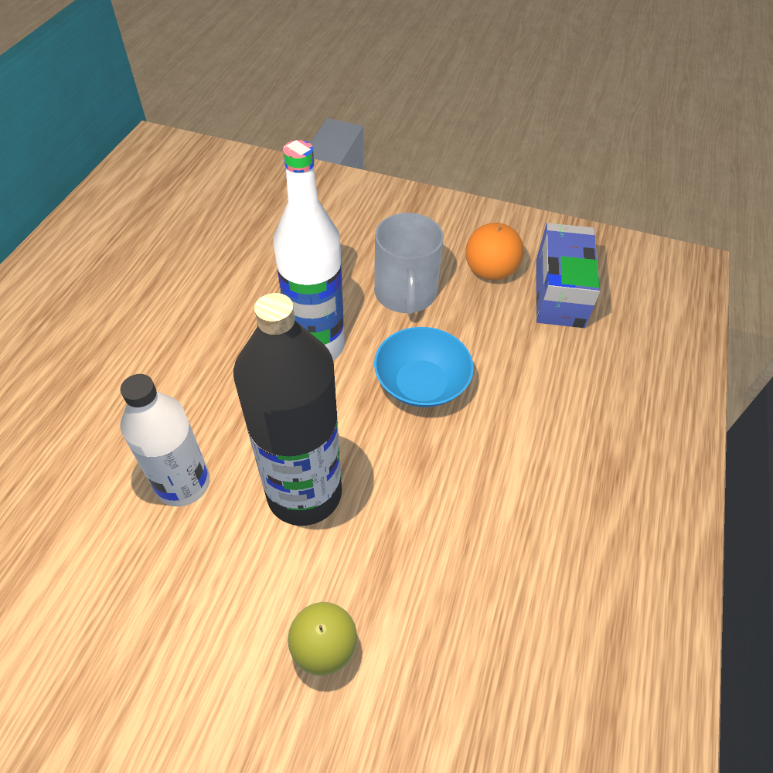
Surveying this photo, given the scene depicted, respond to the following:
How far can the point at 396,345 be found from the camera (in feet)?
2.837

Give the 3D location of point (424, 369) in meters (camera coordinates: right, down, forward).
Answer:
(0.051, -0.023, 0.869)

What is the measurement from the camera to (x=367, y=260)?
995 mm

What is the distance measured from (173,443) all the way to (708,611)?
0.583 meters

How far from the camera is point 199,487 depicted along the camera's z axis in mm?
741

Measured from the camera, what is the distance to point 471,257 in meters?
0.938

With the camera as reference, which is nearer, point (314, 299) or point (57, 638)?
point (57, 638)

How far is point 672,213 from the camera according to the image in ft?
7.562

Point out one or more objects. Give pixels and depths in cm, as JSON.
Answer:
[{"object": "box", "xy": [566, 275], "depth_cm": 88.0}]

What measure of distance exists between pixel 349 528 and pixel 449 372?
0.821ft

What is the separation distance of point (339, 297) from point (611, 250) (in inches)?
18.66

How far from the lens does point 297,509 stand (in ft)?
2.311

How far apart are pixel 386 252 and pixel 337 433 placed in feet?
1.001

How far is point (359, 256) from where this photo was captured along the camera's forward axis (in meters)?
1.000

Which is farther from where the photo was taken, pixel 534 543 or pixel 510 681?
pixel 534 543

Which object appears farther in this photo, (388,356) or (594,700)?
(388,356)

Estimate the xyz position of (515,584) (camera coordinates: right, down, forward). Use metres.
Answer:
(0.139, 0.213, 0.704)

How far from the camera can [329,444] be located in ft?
2.082
